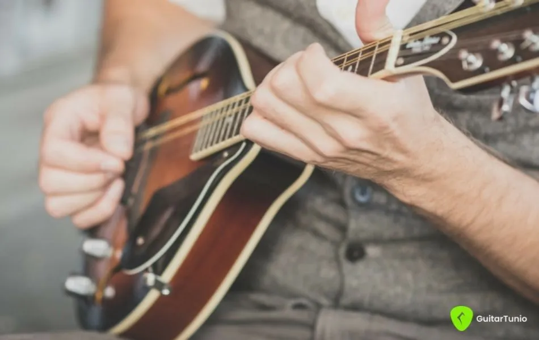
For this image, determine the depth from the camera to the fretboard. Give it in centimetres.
Looks like 87.6 cm.
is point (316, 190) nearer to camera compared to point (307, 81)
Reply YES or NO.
NO.
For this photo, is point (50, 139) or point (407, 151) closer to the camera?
Closer: point (407, 151)
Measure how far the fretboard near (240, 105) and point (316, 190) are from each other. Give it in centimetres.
Close to 13.7 cm.
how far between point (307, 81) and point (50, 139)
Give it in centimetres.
I'd say 36.6 cm.
